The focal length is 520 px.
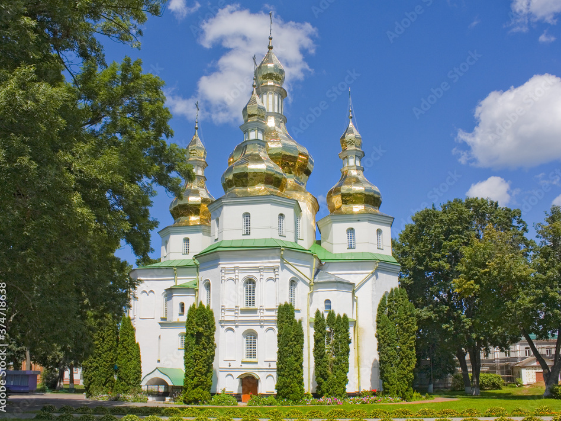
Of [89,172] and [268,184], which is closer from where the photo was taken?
[89,172]

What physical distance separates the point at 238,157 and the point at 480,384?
1096 inches

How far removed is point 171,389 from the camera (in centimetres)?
3000

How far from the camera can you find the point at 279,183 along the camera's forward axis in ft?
102

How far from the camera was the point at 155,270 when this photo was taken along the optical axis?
36.4 metres

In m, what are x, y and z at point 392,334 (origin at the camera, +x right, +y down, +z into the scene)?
(6.25, 6.97, 29.25)

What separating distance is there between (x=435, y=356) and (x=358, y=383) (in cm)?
1243

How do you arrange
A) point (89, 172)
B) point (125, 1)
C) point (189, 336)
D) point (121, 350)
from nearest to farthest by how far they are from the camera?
point (89, 172)
point (125, 1)
point (189, 336)
point (121, 350)

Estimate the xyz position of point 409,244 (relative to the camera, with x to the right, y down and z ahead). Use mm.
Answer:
(9381, 2489, 37833)

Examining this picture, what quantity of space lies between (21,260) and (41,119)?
3.43m

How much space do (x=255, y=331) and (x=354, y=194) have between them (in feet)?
39.9

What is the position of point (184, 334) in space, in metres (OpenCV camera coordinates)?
(-6.05, 7.82, 32.96)

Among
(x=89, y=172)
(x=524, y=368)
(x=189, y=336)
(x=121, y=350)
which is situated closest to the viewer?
(x=89, y=172)

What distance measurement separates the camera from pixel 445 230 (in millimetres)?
36004

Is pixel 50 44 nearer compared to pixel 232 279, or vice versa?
pixel 50 44

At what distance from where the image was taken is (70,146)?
42.8ft

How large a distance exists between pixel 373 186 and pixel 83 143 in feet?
80.9

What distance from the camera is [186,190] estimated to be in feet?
126

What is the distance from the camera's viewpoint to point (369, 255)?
109ft

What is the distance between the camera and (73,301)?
14123 millimetres

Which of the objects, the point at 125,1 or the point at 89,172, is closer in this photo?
the point at 89,172

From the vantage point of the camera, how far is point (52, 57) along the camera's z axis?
1488 centimetres

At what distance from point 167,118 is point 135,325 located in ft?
72.2
